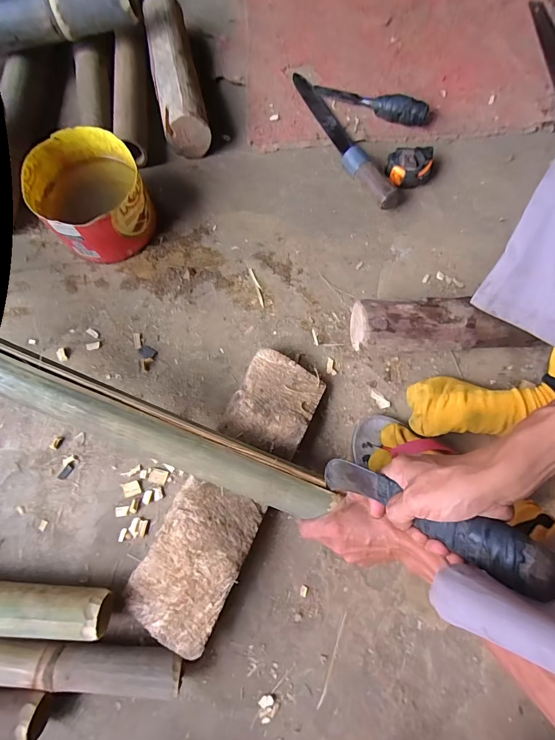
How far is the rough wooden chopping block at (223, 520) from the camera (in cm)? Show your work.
Edge pixels: (290, 357), (157, 641)
True size: about 39.1 cm
Size in the image = sqrt((290 - 157)^2 + (641 - 357)^2) = 314 px
Focal length: about 370 px
Depth = focal length * true size / size in the image = 370 * 39.1 / 314 = 46.1 cm
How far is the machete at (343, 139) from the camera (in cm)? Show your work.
Edge pixels: (292, 79), (396, 207)
True size: about 27.1 cm
Size in the image = sqrt((396 - 292)^2 + (207 - 79)^2) = 165 px
Depth = focal length * true size / size in the image = 370 * 27.1 / 165 = 60.8 cm
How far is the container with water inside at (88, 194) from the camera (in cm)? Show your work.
Edge pixels: (89, 126), (89, 260)
True size: about 19.7 cm
Size in the image = 260 - 126 = 134 px
Depth = focal length * true size / size in the image = 370 * 19.7 / 134 = 54.4 cm
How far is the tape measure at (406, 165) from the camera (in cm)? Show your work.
Edge pixels: (385, 167), (434, 167)
True size: about 7.8 cm
Size in the image = 434 - 385 = 49 px
Depth = focal length * true size / size in the image = 370 * 7.8 / 49 = 58.9 cm
